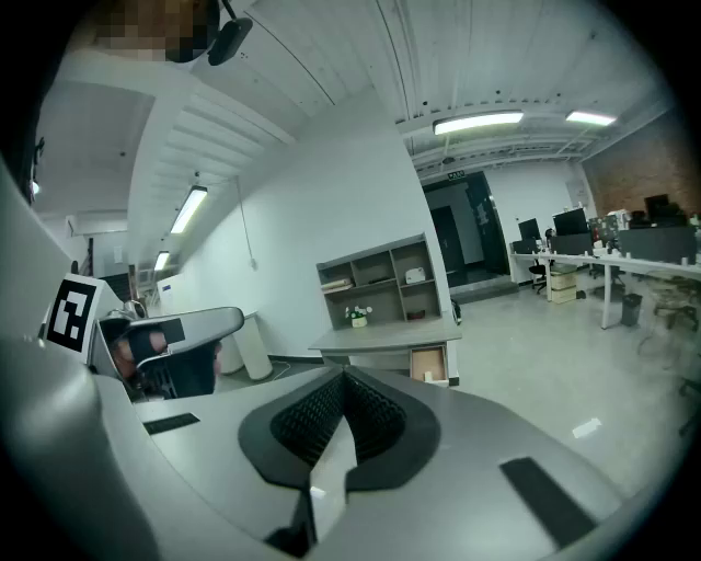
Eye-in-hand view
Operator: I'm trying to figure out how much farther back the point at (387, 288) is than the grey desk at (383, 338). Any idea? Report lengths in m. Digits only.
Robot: 0.23
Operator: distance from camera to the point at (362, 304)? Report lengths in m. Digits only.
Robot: 1.23
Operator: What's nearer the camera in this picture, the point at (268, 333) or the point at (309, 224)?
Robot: point at (309, 224)
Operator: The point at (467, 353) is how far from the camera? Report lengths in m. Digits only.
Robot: 1.34
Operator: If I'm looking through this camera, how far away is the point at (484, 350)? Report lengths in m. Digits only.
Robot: 1.27
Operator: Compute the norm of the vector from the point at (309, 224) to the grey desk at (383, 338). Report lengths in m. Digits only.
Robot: 1.03
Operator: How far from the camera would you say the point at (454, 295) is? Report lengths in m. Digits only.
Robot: 2.86
